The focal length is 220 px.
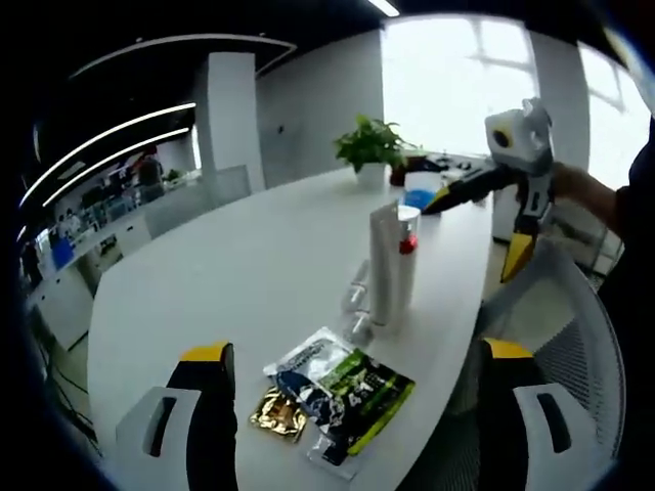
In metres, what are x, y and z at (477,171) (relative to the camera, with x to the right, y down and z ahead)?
(0.170, -0.108, 0.239)

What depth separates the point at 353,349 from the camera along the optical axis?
275 millimetres

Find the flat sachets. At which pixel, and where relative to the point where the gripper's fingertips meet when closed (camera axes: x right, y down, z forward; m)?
(334, 394), offset (-0.016, 0.115, 0.090)

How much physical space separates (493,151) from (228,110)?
280.9 cm

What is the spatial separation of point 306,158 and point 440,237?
269.7cm

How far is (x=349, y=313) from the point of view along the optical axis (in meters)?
0.34

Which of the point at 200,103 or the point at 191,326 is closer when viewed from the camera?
the point at 191,326

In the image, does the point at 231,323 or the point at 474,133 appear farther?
the point at 474,133

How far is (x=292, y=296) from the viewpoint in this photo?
0.38 metres

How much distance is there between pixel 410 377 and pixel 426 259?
0.29m

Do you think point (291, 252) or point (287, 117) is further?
point (287, 117)

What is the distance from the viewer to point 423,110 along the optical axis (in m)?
1.82

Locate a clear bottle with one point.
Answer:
(357, 296)

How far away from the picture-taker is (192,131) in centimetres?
355.9

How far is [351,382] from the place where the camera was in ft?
0.75

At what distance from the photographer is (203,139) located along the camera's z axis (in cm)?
195.9

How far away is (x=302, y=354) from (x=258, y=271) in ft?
0.82

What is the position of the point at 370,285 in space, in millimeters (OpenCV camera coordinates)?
(24, 39, 250)

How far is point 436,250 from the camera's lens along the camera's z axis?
1.611 ft
